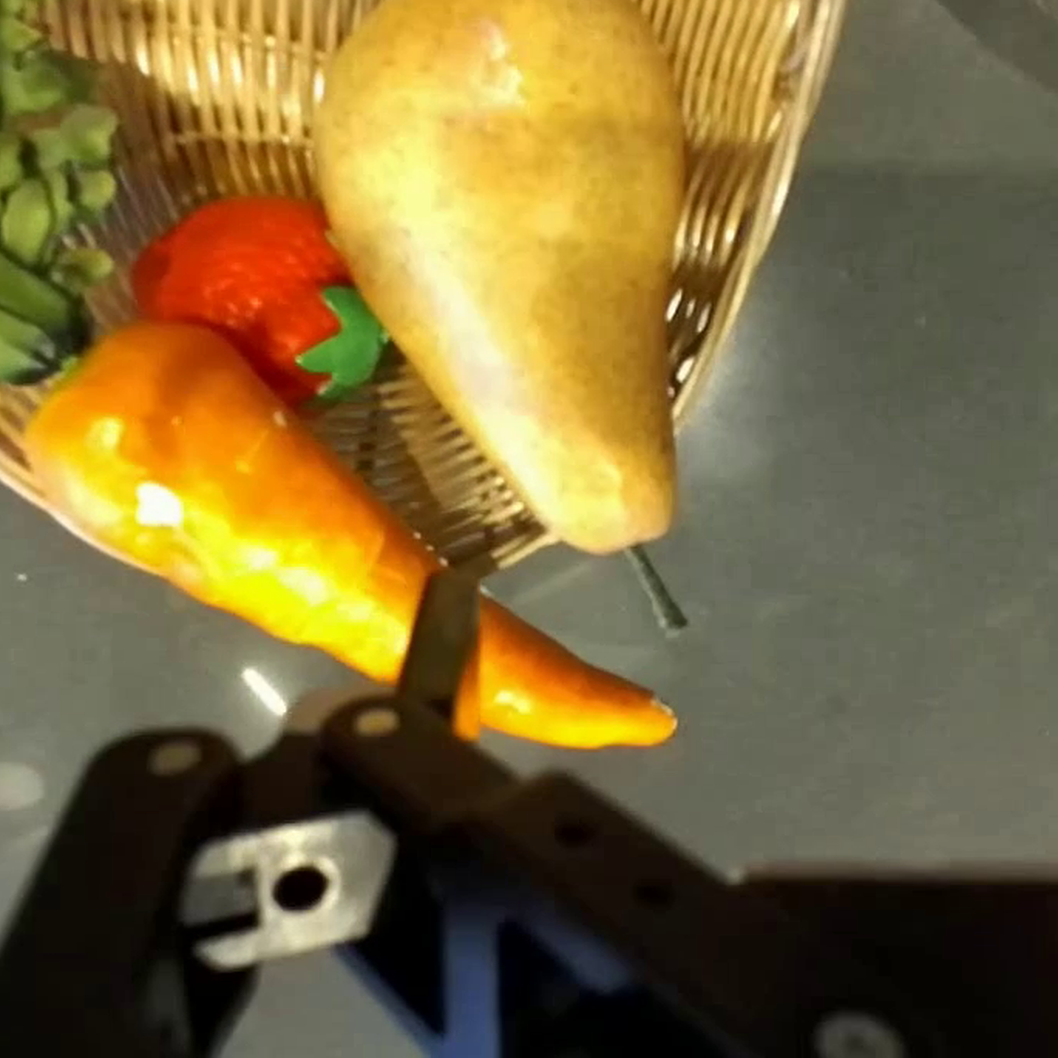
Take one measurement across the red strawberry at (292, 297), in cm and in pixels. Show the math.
Physical size ≈ 4.4 cm
Edges: (175, 227), (383, 352)
Apparent size = √((383 − 175)² + (352 − 227)²) = 243 px
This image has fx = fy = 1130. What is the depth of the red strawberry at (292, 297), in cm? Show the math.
Depth = focal length × physical size ÷ apparent size = 1130 × 4.4 ÷ 243 = 20.5 cm
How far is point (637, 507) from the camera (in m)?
0.199
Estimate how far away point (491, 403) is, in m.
0.191
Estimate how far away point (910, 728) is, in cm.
35.7
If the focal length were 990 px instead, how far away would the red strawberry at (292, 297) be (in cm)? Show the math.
Depth = focal length × physical size ÷ apparent size = 990 × 4.4 ÷ 243 = 17.9 cm
